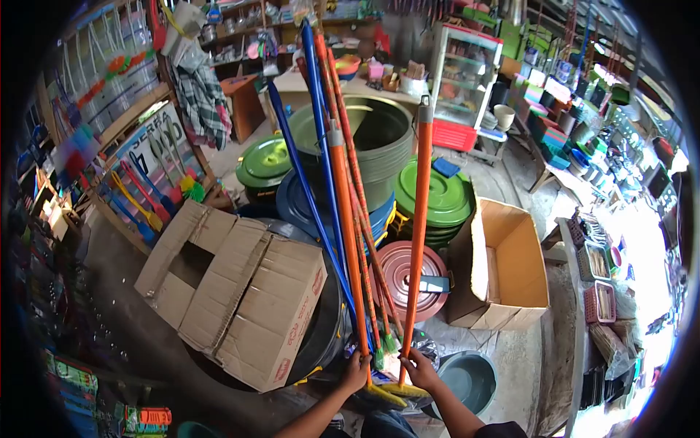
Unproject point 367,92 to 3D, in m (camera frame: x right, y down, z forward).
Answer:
(0.135, -1.071, 1.643)

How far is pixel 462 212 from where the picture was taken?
1.039 meters

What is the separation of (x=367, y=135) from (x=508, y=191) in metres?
2.182

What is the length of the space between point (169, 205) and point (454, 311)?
168.1 cm

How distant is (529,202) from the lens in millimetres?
2030

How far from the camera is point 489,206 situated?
4.401 feet

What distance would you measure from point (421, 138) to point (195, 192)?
102.7 centimetres

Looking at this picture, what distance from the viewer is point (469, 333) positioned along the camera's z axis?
1245 millimetres

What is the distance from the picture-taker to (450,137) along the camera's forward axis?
6.897 ft

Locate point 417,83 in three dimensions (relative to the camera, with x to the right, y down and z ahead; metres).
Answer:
(0.535, -1.126, 1.523)

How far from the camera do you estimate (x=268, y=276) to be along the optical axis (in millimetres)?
411

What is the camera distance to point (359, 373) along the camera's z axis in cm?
48.2

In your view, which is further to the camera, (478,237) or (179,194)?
(478,237)

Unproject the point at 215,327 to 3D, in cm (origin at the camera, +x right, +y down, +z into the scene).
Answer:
(-24.7, 19.1, 32.0)

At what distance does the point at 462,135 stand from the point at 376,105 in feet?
5.433

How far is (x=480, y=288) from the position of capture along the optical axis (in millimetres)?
878

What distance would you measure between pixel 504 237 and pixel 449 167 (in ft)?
2.627

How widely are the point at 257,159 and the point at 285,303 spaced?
3.536 ft

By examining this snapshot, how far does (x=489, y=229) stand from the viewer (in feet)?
4.885
